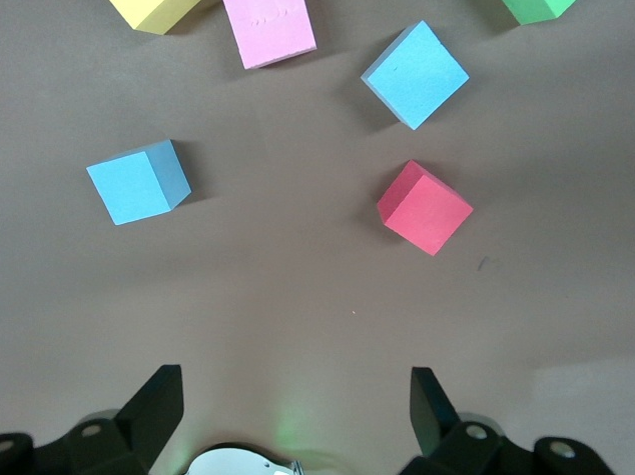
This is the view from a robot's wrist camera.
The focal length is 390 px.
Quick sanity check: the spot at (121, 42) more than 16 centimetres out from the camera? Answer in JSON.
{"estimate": true}
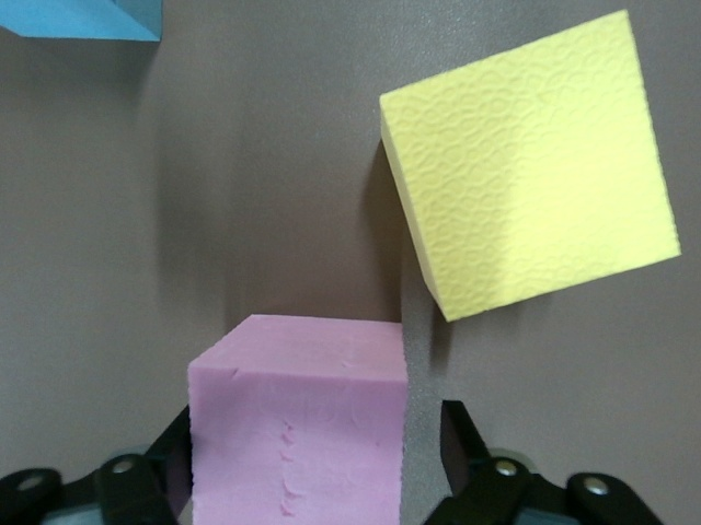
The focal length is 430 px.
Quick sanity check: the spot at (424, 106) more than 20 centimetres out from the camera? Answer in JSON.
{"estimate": false}
